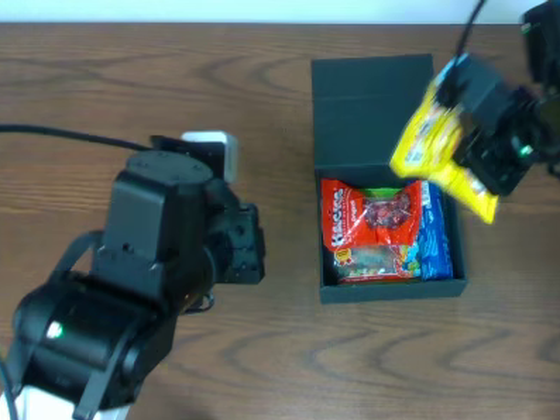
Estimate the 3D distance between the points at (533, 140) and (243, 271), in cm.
29.0
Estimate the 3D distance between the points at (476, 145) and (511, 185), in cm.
5.5
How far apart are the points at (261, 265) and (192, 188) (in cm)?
14.2
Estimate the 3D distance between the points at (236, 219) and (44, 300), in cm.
17.8
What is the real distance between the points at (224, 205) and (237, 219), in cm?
2.5
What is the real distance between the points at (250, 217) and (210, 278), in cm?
6.0
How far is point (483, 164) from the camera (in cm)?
62.3
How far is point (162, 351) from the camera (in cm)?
43.7
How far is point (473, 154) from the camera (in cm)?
61.9
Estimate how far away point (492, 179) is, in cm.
62.8
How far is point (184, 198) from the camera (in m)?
0.427
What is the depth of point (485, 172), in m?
0.626
